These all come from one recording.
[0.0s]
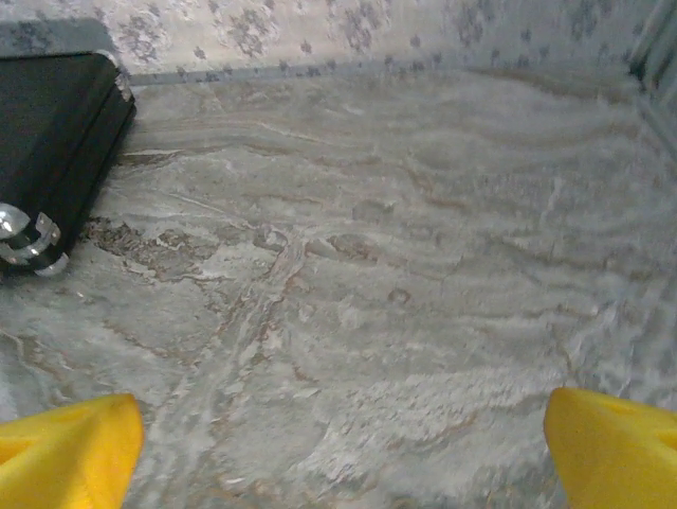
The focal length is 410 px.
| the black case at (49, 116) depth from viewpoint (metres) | 0.297 |
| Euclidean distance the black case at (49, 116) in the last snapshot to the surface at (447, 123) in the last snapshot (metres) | 0.319 |
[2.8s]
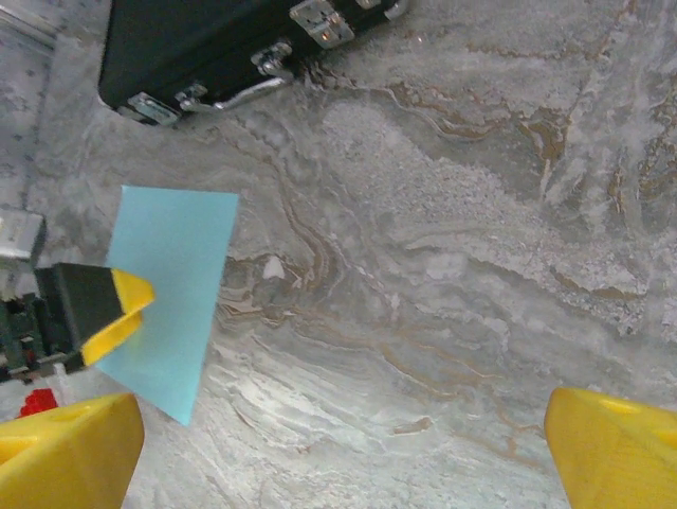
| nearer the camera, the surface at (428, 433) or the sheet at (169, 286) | surface at (428, 433) |
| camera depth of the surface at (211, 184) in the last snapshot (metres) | 0.373 |
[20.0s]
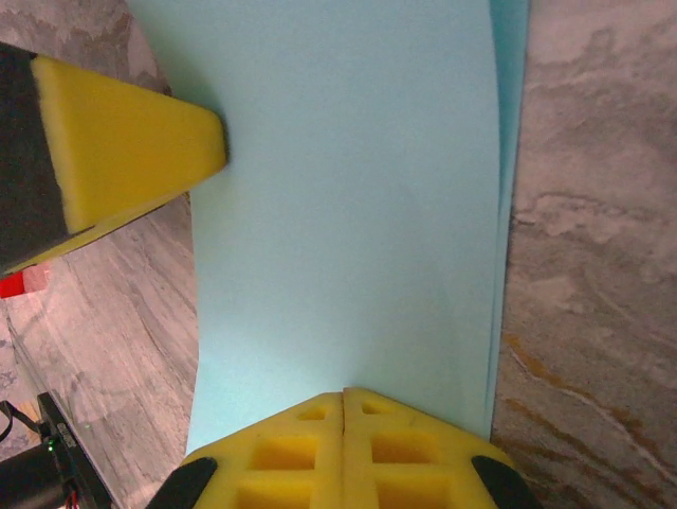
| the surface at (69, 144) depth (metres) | 0.082 |
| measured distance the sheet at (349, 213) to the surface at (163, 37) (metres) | 0.086 |
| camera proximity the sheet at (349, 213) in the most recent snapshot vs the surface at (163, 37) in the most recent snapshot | sheet at (349, 213) in the most recent snapshot |
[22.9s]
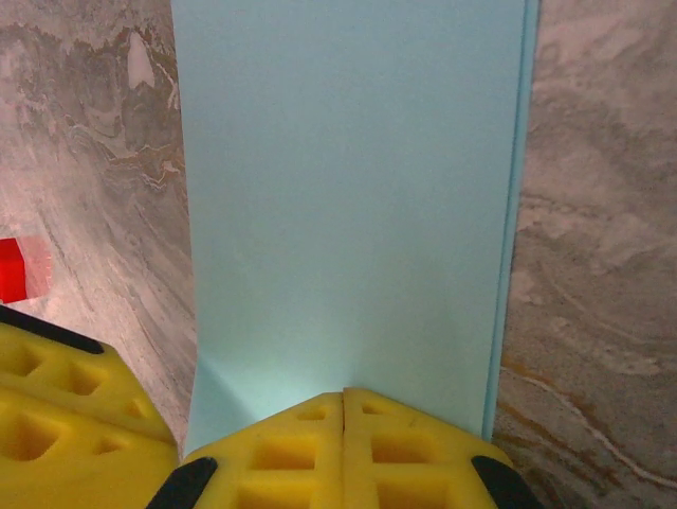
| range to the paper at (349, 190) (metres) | 0.083 |
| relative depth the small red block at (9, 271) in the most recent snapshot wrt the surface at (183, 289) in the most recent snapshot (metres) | 0.242 |
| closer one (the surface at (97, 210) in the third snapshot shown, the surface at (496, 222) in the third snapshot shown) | surface at (496, 222) in the third snapshot shown |
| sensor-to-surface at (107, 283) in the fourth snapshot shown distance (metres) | 0.214 |
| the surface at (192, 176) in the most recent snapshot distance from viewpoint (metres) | 0.127 |
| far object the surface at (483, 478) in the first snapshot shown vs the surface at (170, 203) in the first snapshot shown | surface at (170, 203) in the first snapshot shown |
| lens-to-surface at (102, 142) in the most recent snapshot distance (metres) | 0.178 |
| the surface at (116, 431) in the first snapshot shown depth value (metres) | 0.084 |
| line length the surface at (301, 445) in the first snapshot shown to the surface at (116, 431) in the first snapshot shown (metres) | 0.159 |
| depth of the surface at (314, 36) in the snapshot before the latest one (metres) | 0.080 |
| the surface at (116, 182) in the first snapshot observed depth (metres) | 0.354 |
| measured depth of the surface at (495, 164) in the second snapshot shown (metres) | 0.230 |
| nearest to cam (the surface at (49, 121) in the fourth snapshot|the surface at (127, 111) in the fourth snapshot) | surface at (127, 111) in the fourth snapshot |
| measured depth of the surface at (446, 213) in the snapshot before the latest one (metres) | 0.068 |
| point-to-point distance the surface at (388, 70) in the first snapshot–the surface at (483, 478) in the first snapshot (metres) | 0.399 |
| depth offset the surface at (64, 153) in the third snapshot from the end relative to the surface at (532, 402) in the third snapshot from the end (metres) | 0.377 |
